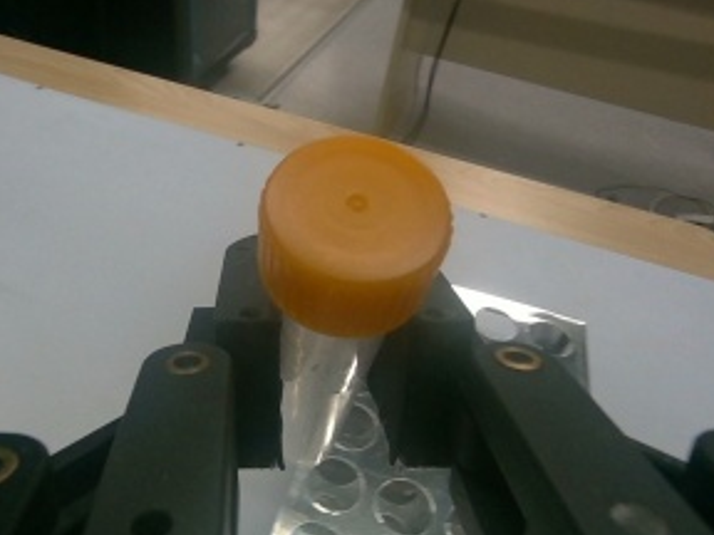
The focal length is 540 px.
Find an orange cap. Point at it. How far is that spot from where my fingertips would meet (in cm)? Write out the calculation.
Where the fingertips would meet: pixel (324, 316), depth ≈ 11.2 cm
Orange cap: pixel (353, 199), depth ≈ 6.4 cm
Ahead = object depth - fingertip depth = 6.4 - 11.2 = -4.8 cm
Right of the fingertips ≈ 0.0 cm
Down from the fingertips ≈ -1.7 cm
Straight-line distance = sqrt(ahead^2 + right^2 + down^2) = sqrt((-4.8)^2 + 0.0^2 + (-1.7)^2) = 5.1 cm
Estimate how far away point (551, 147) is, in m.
1.824
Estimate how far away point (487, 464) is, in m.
0.071
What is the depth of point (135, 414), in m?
0.063
